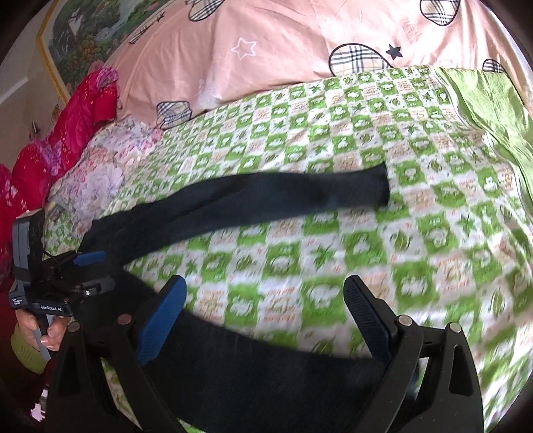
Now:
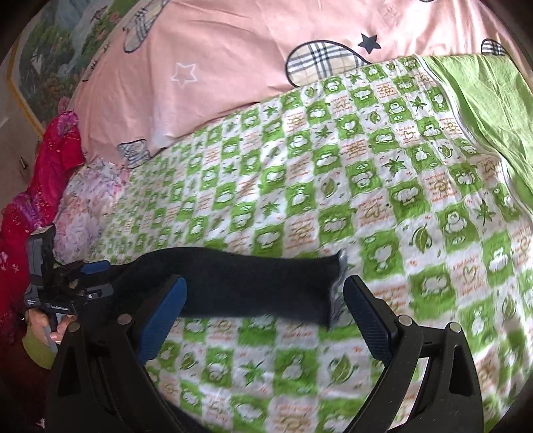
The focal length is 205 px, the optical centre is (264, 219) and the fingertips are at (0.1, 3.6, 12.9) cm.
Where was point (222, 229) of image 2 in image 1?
[277, 161]
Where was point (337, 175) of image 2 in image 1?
[371, 131]
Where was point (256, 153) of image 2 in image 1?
[303, 115]
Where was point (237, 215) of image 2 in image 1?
[290, 153]
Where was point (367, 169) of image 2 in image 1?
[392, 129]
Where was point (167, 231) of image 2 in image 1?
[214, 168]
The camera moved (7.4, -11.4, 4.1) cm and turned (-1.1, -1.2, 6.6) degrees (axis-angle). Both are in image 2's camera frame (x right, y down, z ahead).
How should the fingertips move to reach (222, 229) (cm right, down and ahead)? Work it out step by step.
Match in image 1: (277, 161)
Lens distortion: small
Corrected for the turn = (277, 161) rotated by (1.1, 1.2, -6.6) degrees = (274, 155)
Shift in y = 155 - 229 = -74 px
Pixels from centre = 155 - 219 = -64 px
Depth = (focal length × move down - pixels from centre × move ahead) / shift = (205 × (-11.4) - (-64) × 4.1) / (-74) = (-2337 - (-262.4)) / (-74) = -2074.6 / (-74) = 28.0 cm
Right of the camera = (x - centre x) × depth / focal length = (222 - 264) × 28.0 / 205 = -5.7 cm
Down from the camera = (y - centre y) × depth / focal length = (229 - 219) × 28.0 / 205 = 1.4 cm
Offset = (right, down, depth) - fingertips = (-5.7, 1.4, 28.0) - (0.1, 3.6, 12.9) = (-5.8, -2.2, 15.1) cm
Between the fingers? no
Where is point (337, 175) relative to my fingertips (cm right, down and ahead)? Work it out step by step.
Match in image 1: (371, 131)
Lens distortion: too large to triangulate
Depth ≈ 23.1 cm
Right of the camera ≈ 8.7 cm
Down from the camera ≈ -5.3 cm
Offset = (right, down, depth) - fingertips = (8.7, -5.3, 23.1) - (0.1, 3.6, 12.9) = (8.6, -8.9, 10.2) cm
Between the fingers? no
